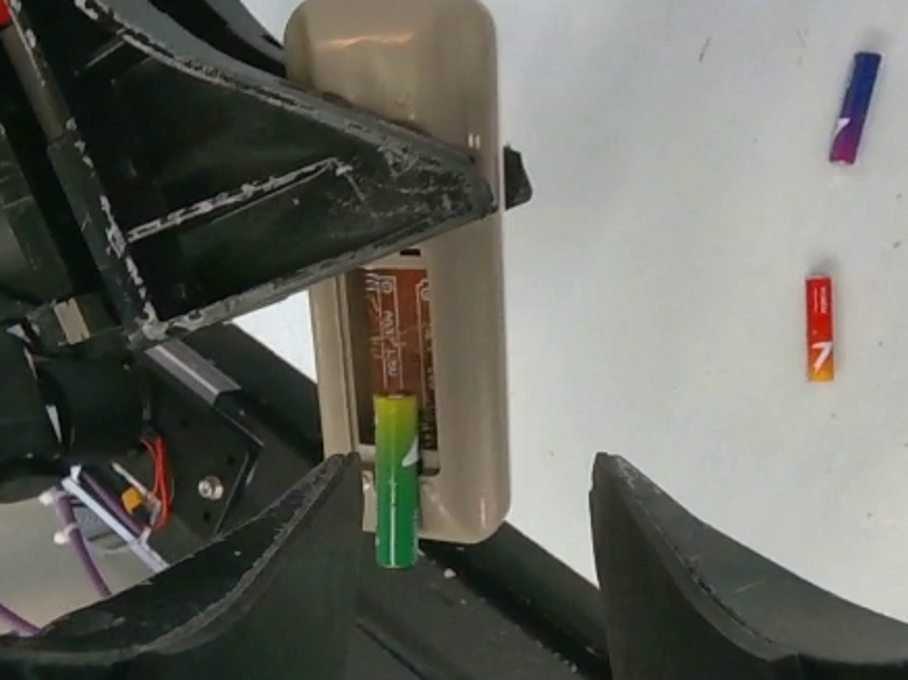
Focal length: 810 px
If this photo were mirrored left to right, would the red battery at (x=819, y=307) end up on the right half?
No
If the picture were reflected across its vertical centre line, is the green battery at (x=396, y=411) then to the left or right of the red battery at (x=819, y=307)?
Right
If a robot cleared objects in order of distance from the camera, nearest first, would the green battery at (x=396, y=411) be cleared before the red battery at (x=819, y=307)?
Yes
